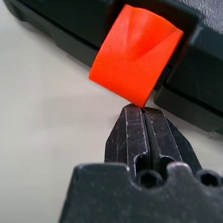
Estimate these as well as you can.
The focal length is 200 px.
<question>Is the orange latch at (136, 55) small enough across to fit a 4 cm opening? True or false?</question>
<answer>True.</answer>
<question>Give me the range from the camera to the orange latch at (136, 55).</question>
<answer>In camera coordinates, the orange latch at (136, 55) has a depth of 0.081 m.</answer>
